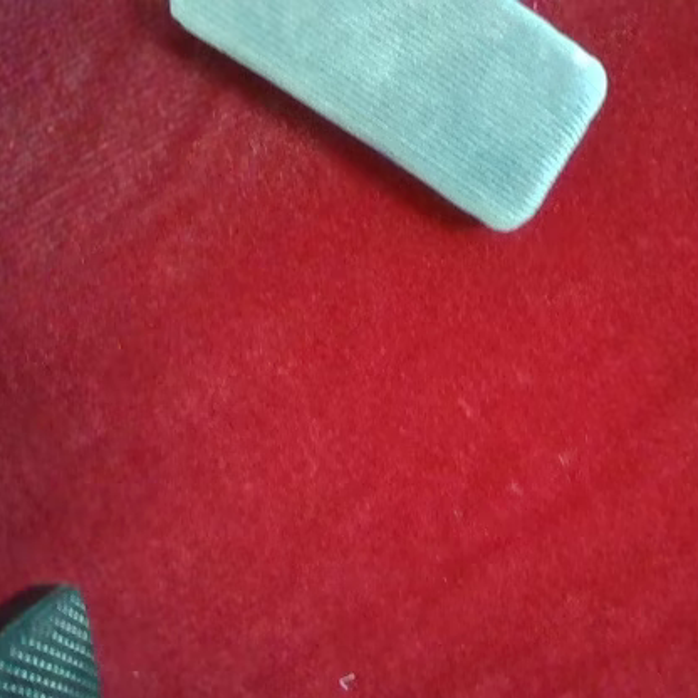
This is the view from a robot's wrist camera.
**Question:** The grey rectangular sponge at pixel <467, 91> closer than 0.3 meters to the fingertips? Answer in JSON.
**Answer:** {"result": true}

